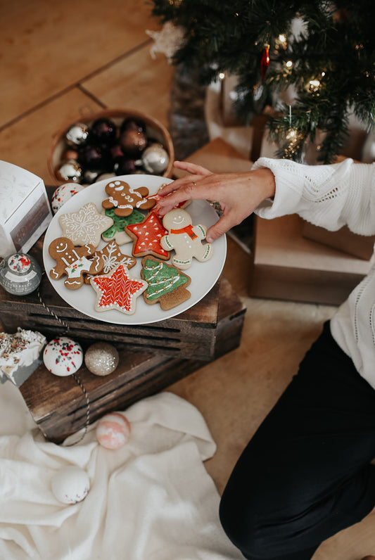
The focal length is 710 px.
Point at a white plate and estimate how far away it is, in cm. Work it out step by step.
Location: (143, 309)
Edges: (43, 250), (223, 264)
Span in the image = sqrt((223 - 43)^2 + (264 - 250)^2) = 181 px
Actual span: about 27.4 cm
Depth = focal length * actual span / span in the image = 710 * 27.4 / 181 = 107.5 cm
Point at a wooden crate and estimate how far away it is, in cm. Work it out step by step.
Location: (125, 380)
Edges: (32, 416), (243, 317)
Span in the image = sqrt((243 - 32)^2 + (416 - 317)^2) = 233 px
Actual span: about 41.2 cm
Depth = focal length * actual span / span in the image = 710 * 41.2 / 233 = 125.5 cm
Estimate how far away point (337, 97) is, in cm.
118.3
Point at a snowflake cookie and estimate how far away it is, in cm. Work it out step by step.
Location: (85, 225)
Edges: (61, 227), (112, 222)
Span in the image = sqrt((112 - 61)^2 + (227 - 222)^2) = 51 px
Actual span: about 8.0 cm
Depth = focal length * actual span / span in the image = 710 * 8.0 / 51 = 111.4 cm
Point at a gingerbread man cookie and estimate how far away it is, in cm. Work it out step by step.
Location: (185, 239)
Edges: (169, 211), (200, 262)
Span in the image = sqrt((200 - 169)^2 + (262 - 211)^2) = 60 px
Actual span: about 9.1 cm
Depth = focal length * actual span / span in the image = 710 * 9.1 / 60 = 107.7 cm
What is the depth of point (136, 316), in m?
1.039
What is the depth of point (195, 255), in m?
1.071
